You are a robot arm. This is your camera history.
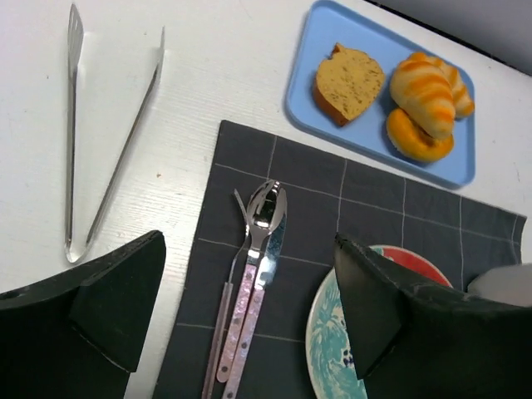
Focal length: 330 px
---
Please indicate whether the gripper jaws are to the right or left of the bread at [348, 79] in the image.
Left.

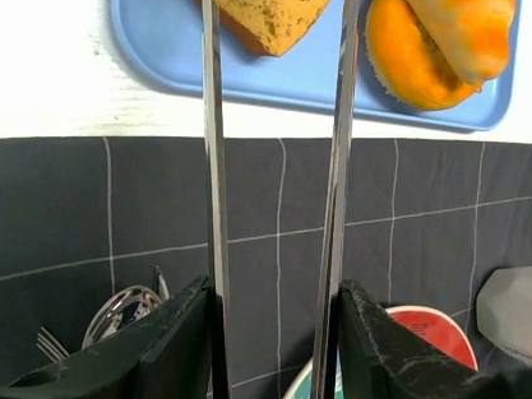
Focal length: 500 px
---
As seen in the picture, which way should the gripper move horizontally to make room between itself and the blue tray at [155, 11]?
Right.

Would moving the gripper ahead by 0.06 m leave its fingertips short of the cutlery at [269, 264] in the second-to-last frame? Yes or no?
Yes.

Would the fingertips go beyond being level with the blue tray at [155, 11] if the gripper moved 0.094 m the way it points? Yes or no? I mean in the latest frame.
No.

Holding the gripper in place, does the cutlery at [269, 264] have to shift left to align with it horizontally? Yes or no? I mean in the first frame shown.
Yes.

